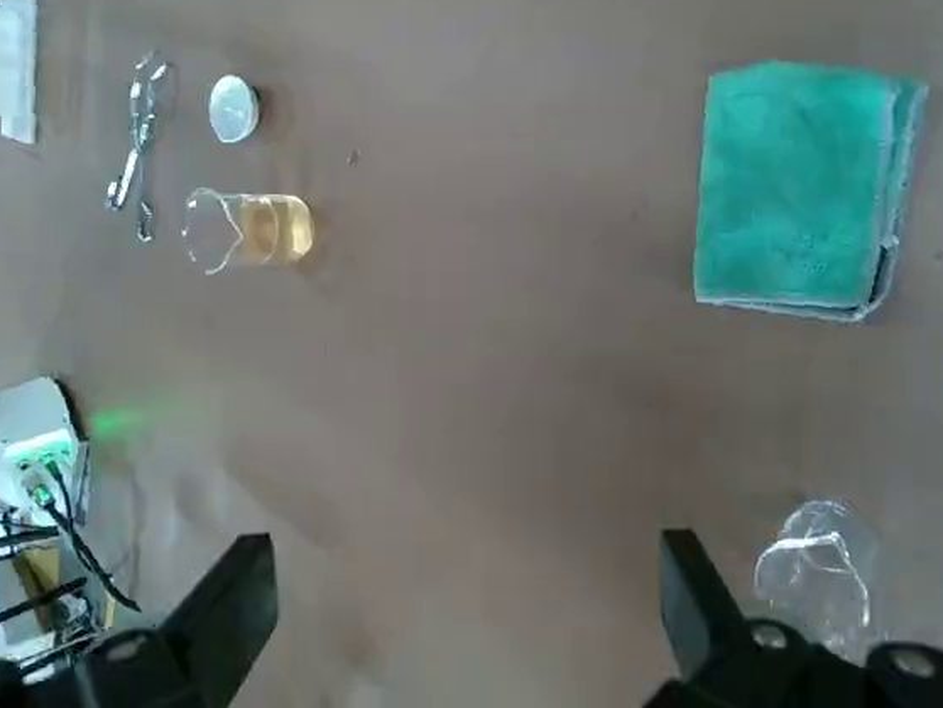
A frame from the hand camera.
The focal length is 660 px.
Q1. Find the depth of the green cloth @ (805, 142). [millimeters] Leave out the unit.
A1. 383

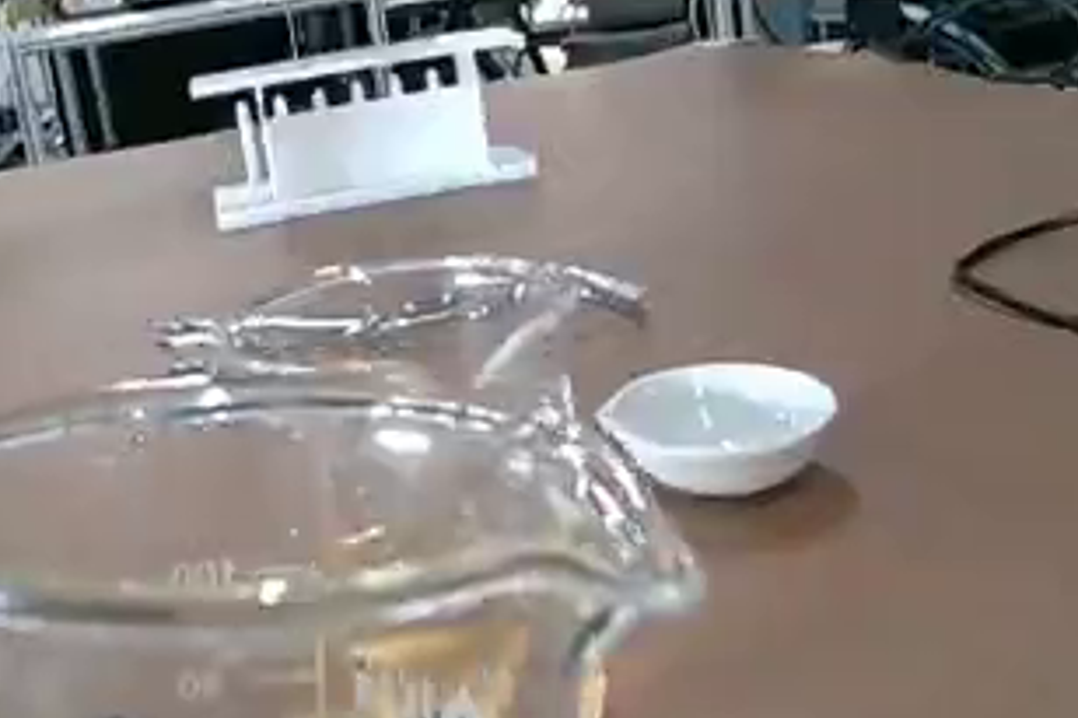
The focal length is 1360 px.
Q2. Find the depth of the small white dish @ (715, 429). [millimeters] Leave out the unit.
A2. 405

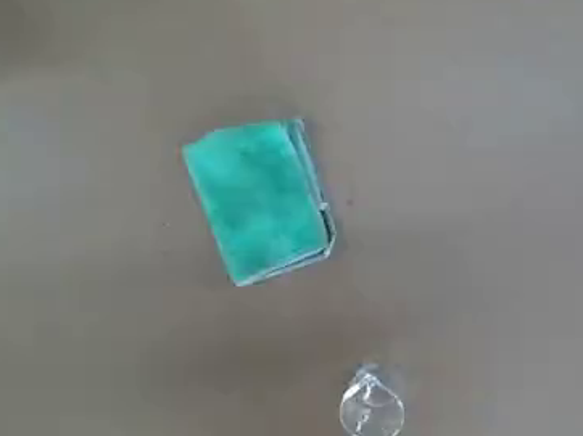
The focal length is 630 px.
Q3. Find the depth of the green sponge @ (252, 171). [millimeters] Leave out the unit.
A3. 598

